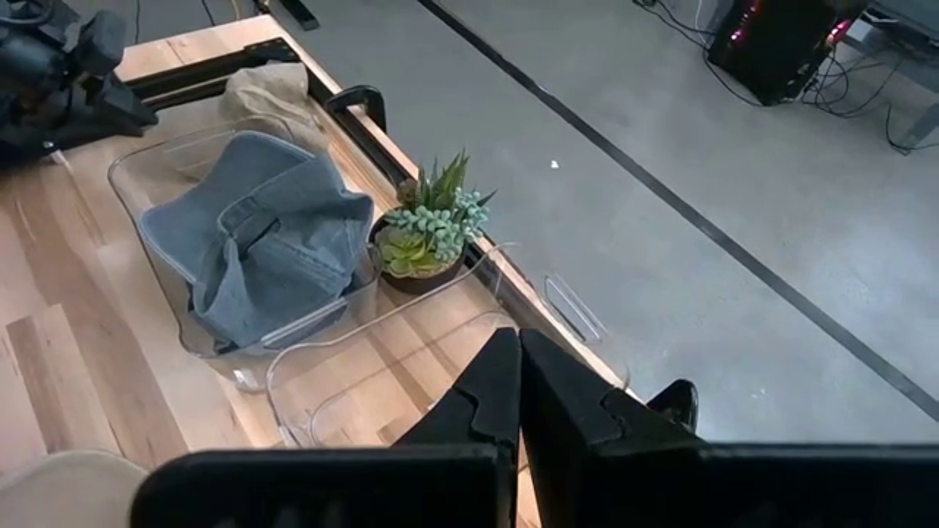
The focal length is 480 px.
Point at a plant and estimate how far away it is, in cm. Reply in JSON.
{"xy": [437, 219], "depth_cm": 45.2}
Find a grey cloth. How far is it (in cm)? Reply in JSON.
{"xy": [258, 236], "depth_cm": 46.3}
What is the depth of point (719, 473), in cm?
3.5
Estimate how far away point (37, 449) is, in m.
0.390
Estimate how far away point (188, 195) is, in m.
0.462
